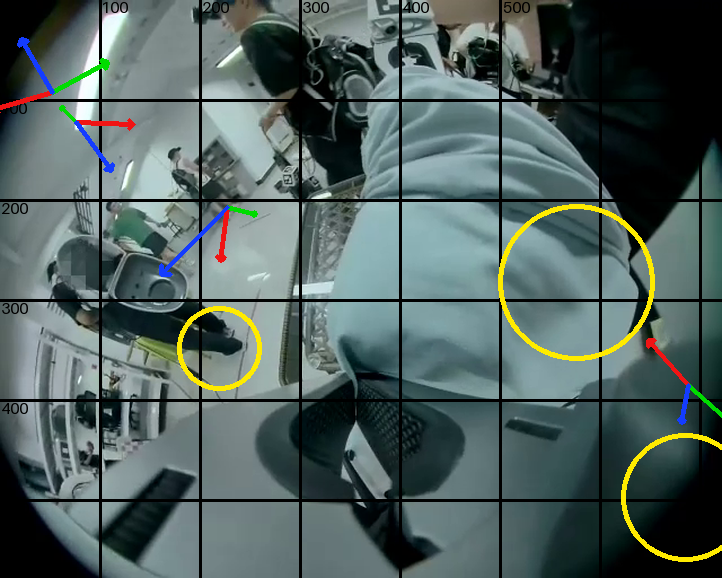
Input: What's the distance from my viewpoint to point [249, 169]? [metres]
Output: 2.6 metres
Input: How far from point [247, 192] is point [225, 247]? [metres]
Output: 1.4 metres
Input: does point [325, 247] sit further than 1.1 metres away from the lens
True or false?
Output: false
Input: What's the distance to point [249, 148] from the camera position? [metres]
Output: 2.4 metres
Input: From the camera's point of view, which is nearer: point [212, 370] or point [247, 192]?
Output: point [212, 370]
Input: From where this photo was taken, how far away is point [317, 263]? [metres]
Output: 0.4 metres
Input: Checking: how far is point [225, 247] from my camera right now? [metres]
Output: 2.1 metres
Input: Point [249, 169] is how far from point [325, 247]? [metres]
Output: 3.7 metres
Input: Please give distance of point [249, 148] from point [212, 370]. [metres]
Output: 3.8 metres
